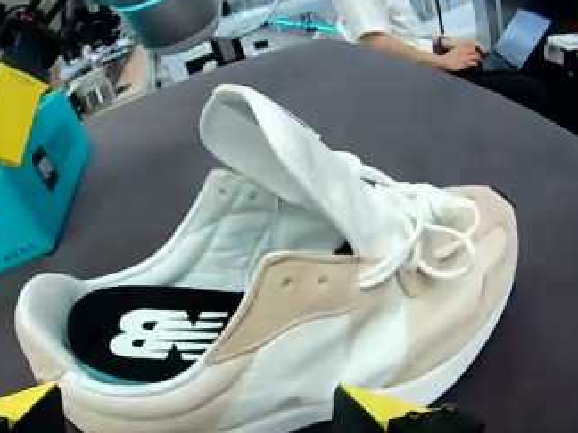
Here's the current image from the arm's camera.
Operator: Pick the farther one: point <175, 396> or the white logo seen at <148, 332>.
A) point <175, 396>
B) the white logo seen at <148, 332>
Robot: B
Operator: Depth estimate for the shoe seen at <348, 294>, please.
A) 13.7cm
B) 9.1cm
Robot: A
Operator: Depth of point <264, 421> from the viewer?
A) 24.2cm
B) 15.0cm
Robot: B
Operator: Along the viewing direction, how far away is point <480, 11>?
A) 86.4cm
B) 28.4cm
C) 49.5cm
D) 150.7cm
Robot: D
Operator: Estimate how far from the lens point <136, 366> is.
A) 13.5cm
B) 7.3cm
Robot: A
Operator: How much distance separates the camera from point <464, 273>?
A) 10.5cm
B) 6.5cm
C) 16.8cm
Robot: C
Operator: What is the distance between the camera and point <6, 230>?
A) 34.0cm
B) 19.2cm
Robot: A
